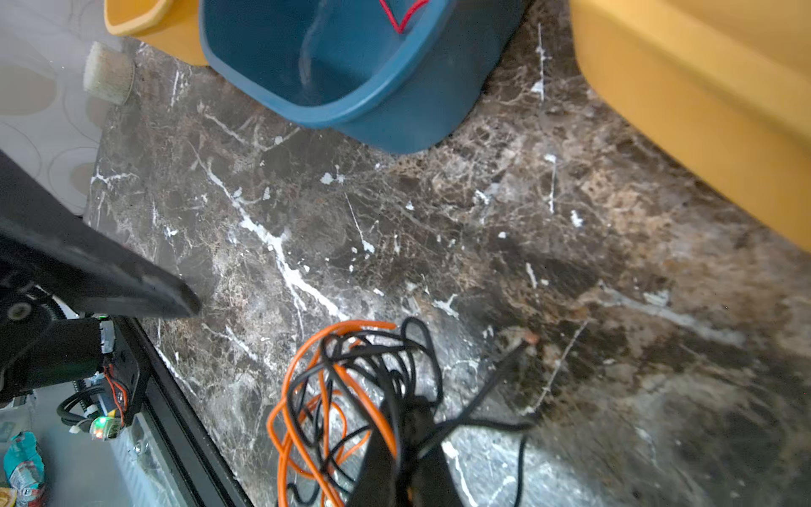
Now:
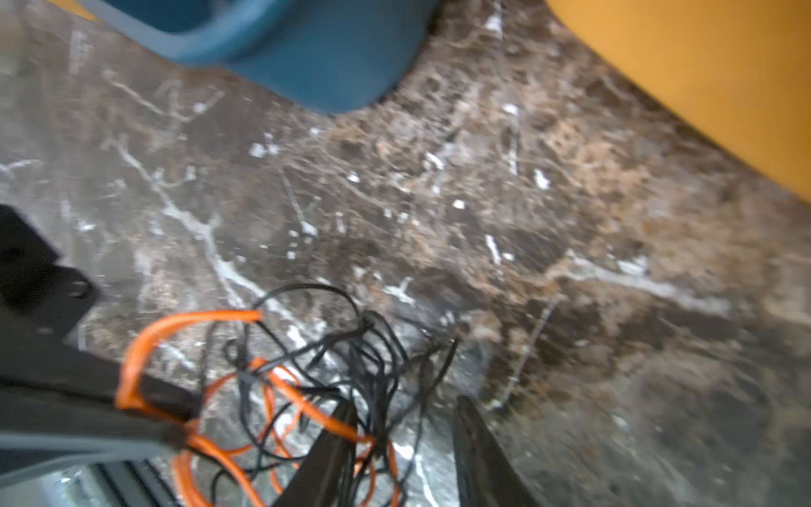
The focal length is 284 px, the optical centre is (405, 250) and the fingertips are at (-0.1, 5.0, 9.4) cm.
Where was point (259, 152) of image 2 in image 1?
[328, 180]
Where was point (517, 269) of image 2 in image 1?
[552, 293]
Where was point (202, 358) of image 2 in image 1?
[265, 352]
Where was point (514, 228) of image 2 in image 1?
[551, 258]
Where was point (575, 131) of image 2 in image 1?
[606, 180]
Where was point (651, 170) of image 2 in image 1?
[673, 216]
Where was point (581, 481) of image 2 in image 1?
[606, 485]
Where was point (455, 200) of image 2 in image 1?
[499, 231]
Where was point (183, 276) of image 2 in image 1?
[253, 280]
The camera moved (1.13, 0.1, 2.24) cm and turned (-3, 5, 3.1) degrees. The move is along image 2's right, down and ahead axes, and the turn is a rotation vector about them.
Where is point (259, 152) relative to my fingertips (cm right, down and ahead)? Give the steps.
In image 1: (328, 180)
Lens distortion: small
Corrected for the turn = (328, 180) rotated by (3, -5, -3.1) degrees = (295, 167)
Parallax in x = 295 - 259 = 36 px
Pixels from centre = 295 - 405 = -110 px
Depth = (focal length · move right - pixels from centre · move ahead) / parallax = (284 · 1.13 - (-110) · 2.24) / 36 = (320.92 - (-246.4)) / 36 = 567.32 / 36 = 15.8 cm
Right of the camera ≈ -8.2 cm
Down from the camera ≈ -5.1 cm
Offset = (right, down, depth) - fingertips = (-8.2, -5.1, 15.8) - (-0.1, 5.0, 9.4) = (-8.1, -10.1, 6.4) cm
Is that point where the fingertips would close? no
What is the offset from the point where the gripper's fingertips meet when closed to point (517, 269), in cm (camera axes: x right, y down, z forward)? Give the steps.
In image 1: (552, 293)
Lens distortion: small
Corrected for the turn = (552, 293) rotated by (3, -5, -3.1) degrees = (523, 270)
Parallax in x = 523 - 517 = 6 px, too small to triangulate
Depth by eye ≈ 10.0 cm
Right of the camera = (x - centre x) · depth / focal length = (517 - 405) · 10.0 / 284 = 3.9 cm
Down from the camera = (y - centre y) · depth / focal length = (269 - 250) · 10.0 / 284 = 0.7 cm
Offset = (right, down, depth) - fingertips = (3.9, 0.7, 10.0) - (-0.1, 5.0, 9.4) = (4.0, -4.3, 0.6) cm
Is that point where the fingertips would close? no
